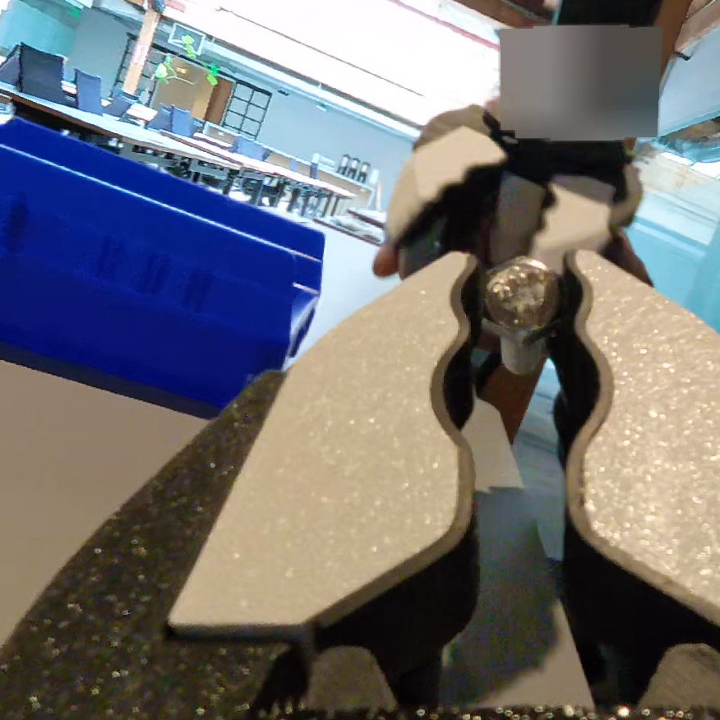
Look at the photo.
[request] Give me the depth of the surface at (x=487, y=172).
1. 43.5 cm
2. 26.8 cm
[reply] 2.
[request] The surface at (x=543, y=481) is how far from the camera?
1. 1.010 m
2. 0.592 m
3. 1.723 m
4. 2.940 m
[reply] 4.
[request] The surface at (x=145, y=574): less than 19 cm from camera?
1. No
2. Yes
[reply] 2.
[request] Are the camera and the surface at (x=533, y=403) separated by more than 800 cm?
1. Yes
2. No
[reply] 2.
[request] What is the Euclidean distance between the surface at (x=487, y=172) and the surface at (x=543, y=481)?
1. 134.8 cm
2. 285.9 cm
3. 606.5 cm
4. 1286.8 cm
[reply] 2.
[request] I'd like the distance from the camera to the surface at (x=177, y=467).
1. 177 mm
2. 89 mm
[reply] 2.
